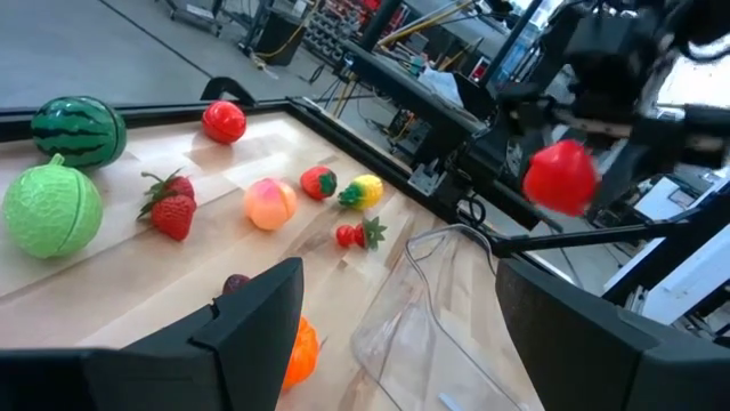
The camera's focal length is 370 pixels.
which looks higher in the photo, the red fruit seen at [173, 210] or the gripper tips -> The red fruit seen at [173, 210].
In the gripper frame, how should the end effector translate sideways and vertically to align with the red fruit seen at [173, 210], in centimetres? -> Left 16.9 centimetres; down 4.8 centimetres.
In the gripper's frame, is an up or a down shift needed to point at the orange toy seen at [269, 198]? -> Down.
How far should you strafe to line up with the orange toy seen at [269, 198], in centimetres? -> Left 10.8 centimetres.
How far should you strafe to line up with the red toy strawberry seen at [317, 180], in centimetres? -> Left 7.7 centimetres.
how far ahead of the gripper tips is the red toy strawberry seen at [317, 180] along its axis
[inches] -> 14.6 inches.
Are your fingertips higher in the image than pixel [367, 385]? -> Yes.
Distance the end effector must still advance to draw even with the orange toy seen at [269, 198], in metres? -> 0.251 metres.
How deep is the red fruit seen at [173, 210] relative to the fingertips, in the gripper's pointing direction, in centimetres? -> 18.4 centimetres.
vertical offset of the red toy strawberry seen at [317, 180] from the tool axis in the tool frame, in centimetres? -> Down 7.5 centimetres.
